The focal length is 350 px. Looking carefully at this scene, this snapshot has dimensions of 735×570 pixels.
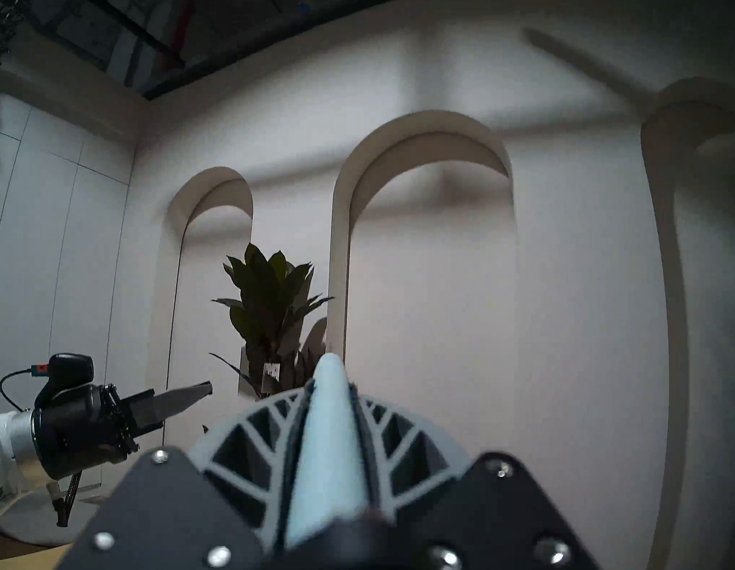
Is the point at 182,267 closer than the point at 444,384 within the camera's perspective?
No

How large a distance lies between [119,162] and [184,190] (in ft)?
2.17

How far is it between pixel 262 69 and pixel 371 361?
1904mm

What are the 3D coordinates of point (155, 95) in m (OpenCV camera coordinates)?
(-1.713, -1.581, 2.571)

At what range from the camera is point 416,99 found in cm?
163.6

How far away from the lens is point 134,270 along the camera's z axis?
219.4 centimetres

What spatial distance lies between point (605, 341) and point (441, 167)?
1.04m

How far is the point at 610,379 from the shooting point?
1147mm

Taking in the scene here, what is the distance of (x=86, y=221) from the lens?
205.5 centimetres

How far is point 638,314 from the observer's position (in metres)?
1.15

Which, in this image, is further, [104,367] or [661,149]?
[104,367]

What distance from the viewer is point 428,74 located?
1.64 meters

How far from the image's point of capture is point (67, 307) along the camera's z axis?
1.92 m

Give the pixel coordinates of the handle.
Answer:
[324,437]

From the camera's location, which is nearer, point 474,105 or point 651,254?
point 651,254

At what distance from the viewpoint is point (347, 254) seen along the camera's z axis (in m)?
1.81

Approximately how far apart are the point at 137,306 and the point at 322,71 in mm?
1858

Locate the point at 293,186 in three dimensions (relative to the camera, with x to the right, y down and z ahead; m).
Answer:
(-0.379, -0.513, 1.803)
